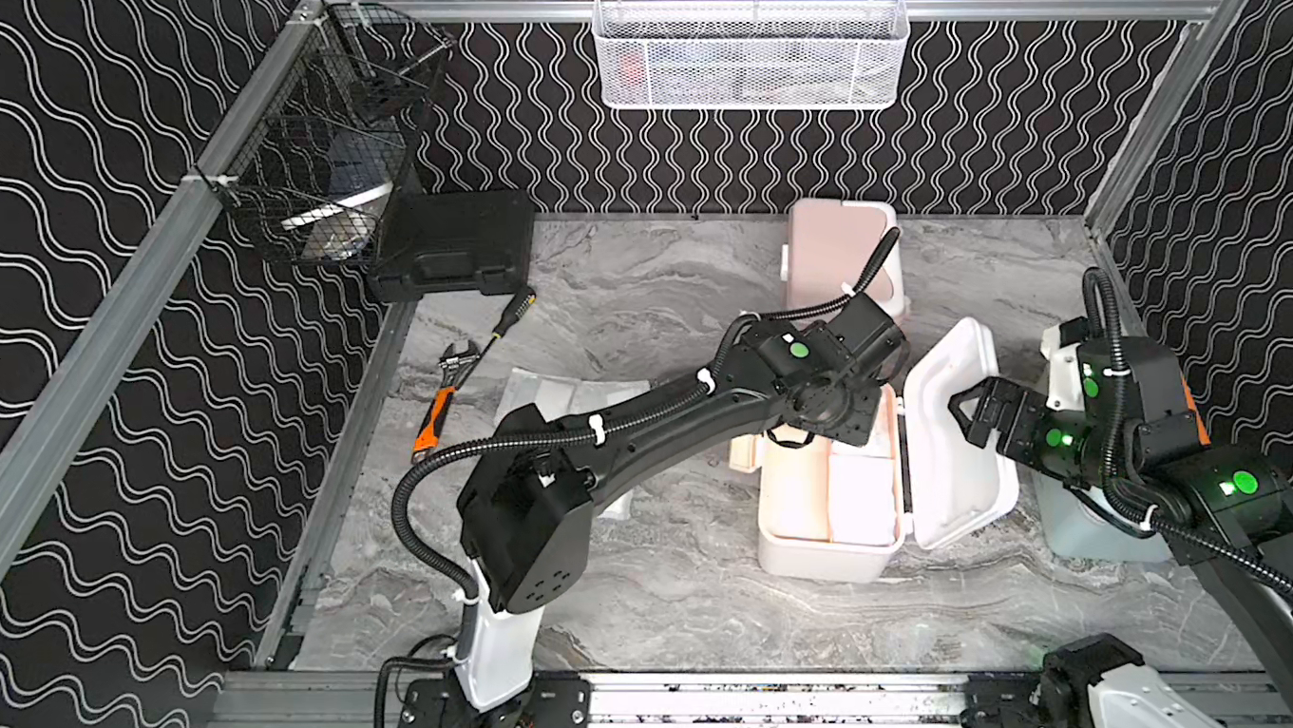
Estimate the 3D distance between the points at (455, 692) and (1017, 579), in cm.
63.7
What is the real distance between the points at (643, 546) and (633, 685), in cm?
15.1
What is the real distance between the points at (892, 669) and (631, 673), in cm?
29.4
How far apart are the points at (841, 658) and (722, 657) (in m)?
0.13
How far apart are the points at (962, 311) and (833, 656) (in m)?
0.55
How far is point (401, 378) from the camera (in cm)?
103.1
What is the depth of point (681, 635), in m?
0.82
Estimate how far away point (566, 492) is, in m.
0.46
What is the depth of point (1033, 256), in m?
1.19
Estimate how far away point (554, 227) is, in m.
1.22
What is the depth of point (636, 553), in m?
0.88
